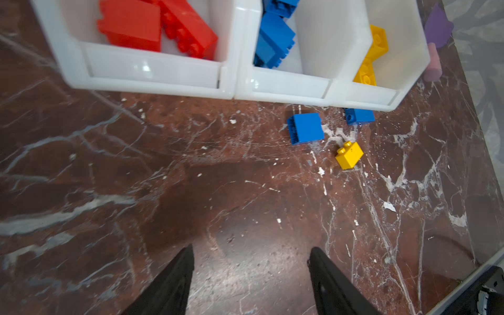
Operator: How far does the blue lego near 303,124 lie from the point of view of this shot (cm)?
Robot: approx. 21.0 cm
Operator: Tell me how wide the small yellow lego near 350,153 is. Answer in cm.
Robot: approx. 3.6 cm
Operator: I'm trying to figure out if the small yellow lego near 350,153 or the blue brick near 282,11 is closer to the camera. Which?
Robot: the blue brick
